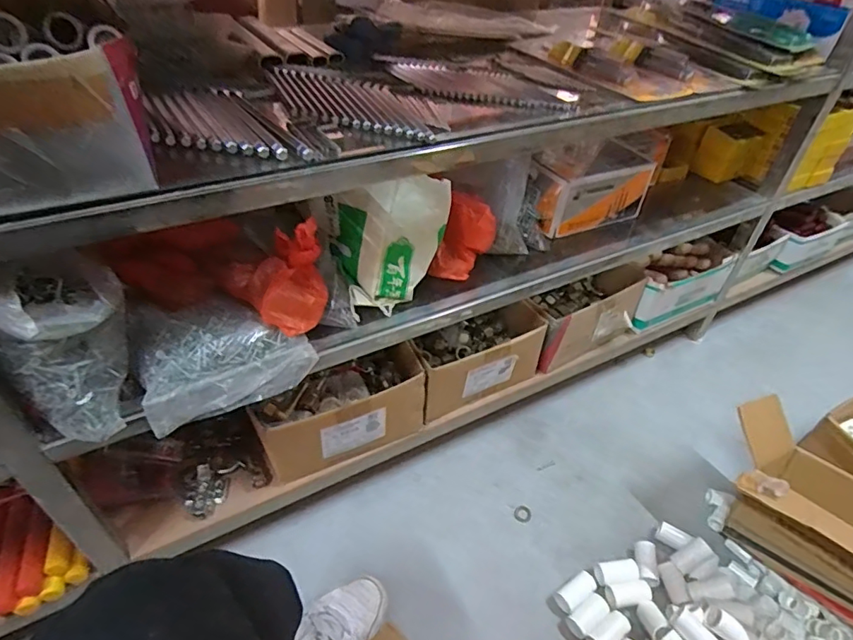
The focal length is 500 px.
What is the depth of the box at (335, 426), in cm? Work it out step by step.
Edges: (260, 445), (425, 379)
Actual span ≈ 25.1 cm
Span in the image = √((425 - 260)² + (445 - 379)²) = 178 px
Distance from the camera = focal length · actual span / span in the image = 500 · 25.1 / 178 = 70.5 cm
